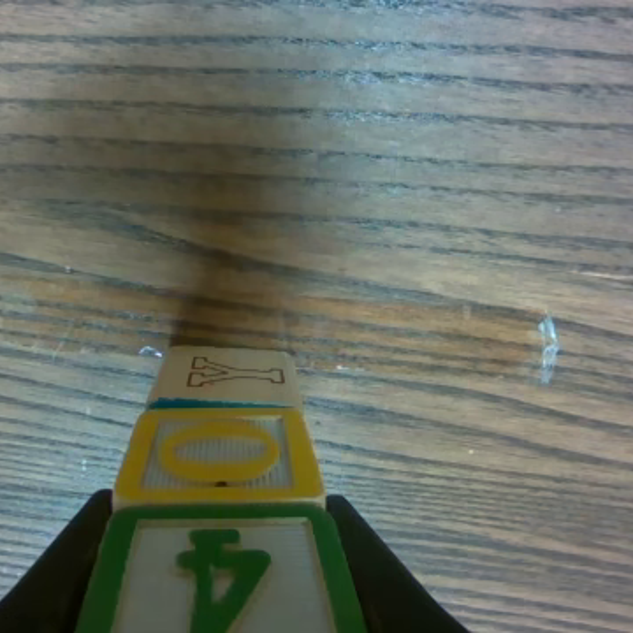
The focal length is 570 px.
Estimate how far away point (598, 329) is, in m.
0.13
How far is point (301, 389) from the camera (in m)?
0.14
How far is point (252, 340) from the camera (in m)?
0.14
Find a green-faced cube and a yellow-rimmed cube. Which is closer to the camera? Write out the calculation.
Green-faced cube: at (210, 568), depth ≈ 6.5 cm
Yellow-rimmed cube: at (210, 456), depth ≈ 8.7 cm
Comparison: 6.5 < 8.7
Closer: green-faced cube
